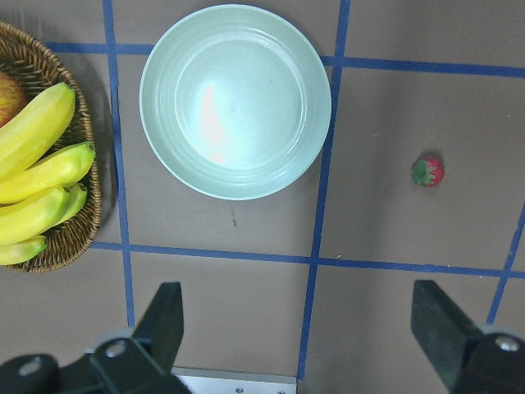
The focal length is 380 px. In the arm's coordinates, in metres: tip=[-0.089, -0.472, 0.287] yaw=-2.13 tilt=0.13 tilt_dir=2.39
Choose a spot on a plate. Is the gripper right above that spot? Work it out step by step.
Plate: pixel (235, 104)
Spot straight below the gripper: (290, 149)
Gap right in the image ≈ -0.059 m
Gap up in the image ≈ 0.047 m
Image right, in the arm's axes = (cos(yaw), sin(yaw)) = (cos(-2.13), sin(-2.13)) = (-0.531, -0.848)
Image up, in the arm's axes = (-sin(yaw), cos(yaw)) = (0.848, -0.531)
Move = gap right × image right + gap up × image up = -0.059 × (-0.531, -0.848) + 0.047 × (0.848, -0.531) = (0.071, 0.025) m
Target = tip + move = (-0.089, -0.472) + (0.071, 0.025) = (-0.018, -0.447) m
Length of the move = √(0.071² + 0.025²) = 0.075 m
Lined up (within 0.02 m)? 0.075 ≥ 0.02, so no
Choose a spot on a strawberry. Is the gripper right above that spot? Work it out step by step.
Strawberry: pixel (427, 171)
Spot straight below the gripper: (290, 149)
Gap right in the image ≈ 0.144 m
Gap up in the image ≈ -0.024 m
Image right, in the arm's axes = (cos(yaw), sin(yaw)) = (cos(-2.13), sin(-2.13)) = (-0.531, -0.848)
Image up, in the arm's axes = (-sin(yaw), cos(yaw)) = (0.848, -0.531)
Move = gap right × image right + gap up × image up = 0.144 × (-0.531, -0.848) + (-0.024) × (0.848, -0.531) = (-0.097, -0.109) m
Target = tip + move = (-0.089, -0.472) + (-0.097, -0.109) = (-0.186, -0.581) m
Length of the move = √((-0.097)² + (-0.109)²) = 0.146 m
Lined up (within 0.02 m)? 0.146 ≥ 0.02, so no
